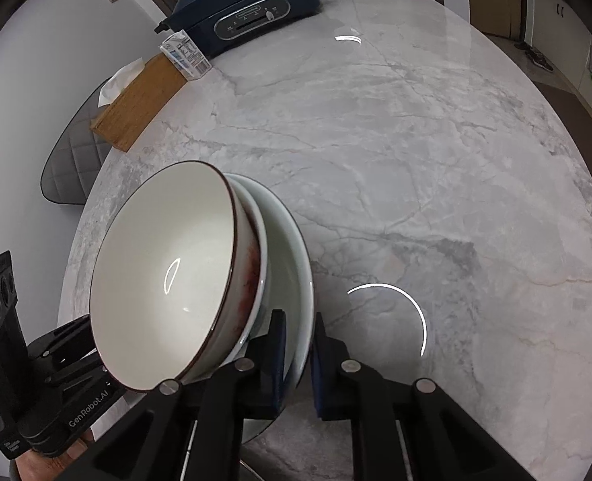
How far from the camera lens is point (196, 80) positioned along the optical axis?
0.385 m

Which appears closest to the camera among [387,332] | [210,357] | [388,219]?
[210,357]

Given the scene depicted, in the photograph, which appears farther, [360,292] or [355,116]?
[355,116]

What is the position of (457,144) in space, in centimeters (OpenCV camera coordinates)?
(12.8, -7.9, 15.5)

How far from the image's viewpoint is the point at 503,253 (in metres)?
0.117

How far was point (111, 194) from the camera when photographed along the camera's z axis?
335 millimetres

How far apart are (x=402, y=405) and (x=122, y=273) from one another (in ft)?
0.548

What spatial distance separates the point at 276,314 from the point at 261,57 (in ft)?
1.330

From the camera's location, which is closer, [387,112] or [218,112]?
[387,112]

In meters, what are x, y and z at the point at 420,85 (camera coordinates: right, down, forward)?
(0.125, -0.160, 0.191)

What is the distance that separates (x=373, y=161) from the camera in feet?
0.573

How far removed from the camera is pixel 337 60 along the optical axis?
9.81 inches

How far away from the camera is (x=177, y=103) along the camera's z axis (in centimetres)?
36.8

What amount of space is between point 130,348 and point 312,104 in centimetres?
25.8

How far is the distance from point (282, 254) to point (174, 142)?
0.944ft

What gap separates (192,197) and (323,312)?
0.345ft

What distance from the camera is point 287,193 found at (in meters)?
0.190

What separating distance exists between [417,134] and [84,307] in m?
0.462

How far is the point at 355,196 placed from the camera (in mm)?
169

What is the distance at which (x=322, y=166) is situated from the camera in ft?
0.619

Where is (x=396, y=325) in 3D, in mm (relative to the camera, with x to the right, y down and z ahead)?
(59, 49, 128)

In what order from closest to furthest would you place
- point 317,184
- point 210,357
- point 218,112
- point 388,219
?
point 210,357
point 388,219
point 317,184
point 218,112

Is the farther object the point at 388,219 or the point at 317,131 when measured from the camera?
the point at 317,131
